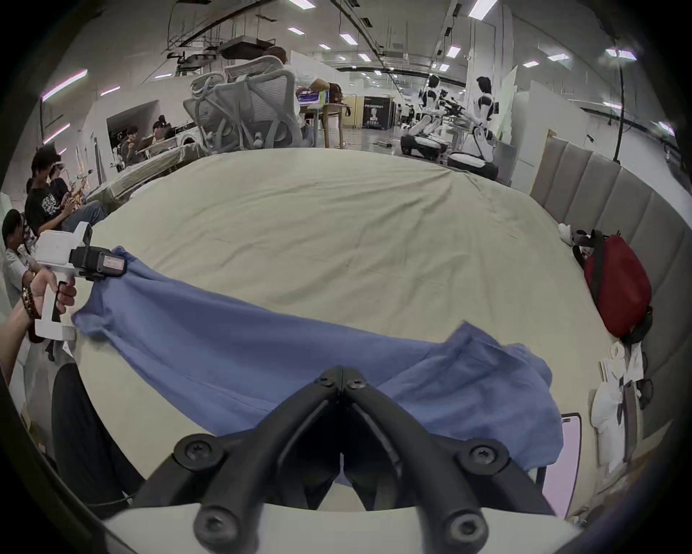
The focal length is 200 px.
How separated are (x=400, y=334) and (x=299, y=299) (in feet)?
0.387

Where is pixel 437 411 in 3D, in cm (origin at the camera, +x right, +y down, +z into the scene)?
(7.6, 11.1, 13.6)

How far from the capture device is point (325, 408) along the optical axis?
0.071m

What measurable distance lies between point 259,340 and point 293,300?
0.229 ft

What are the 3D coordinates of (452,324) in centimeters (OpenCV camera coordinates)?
(12.2, 5.4, 21.2)

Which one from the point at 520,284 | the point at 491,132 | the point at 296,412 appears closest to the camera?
the point at 296,412

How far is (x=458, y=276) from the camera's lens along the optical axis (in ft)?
0.882

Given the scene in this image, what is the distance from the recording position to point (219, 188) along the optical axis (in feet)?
1.634

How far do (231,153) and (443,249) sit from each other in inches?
49.62

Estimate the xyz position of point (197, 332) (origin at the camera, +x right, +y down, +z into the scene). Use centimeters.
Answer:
(-15.4, 5.7, 17.2)

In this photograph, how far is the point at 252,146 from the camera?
40.20 inches

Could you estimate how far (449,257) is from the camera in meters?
0.297

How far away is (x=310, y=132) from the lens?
1.243 meters

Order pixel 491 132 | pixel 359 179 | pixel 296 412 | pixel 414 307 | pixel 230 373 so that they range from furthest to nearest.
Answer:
pixel 491 132 > pixel 359 179 > pixel 414 307 > pixel 230 373 > pixel 296 412

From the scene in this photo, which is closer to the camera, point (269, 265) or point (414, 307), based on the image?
point (414, 307)

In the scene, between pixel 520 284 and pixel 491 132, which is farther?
pixel 491 132

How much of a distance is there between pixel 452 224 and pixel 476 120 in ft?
8.475

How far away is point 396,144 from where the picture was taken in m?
3.520

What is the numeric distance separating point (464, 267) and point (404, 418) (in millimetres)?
284

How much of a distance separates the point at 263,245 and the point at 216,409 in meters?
0.235

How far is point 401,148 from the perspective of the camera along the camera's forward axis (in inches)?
119.31

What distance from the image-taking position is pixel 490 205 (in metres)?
0.487
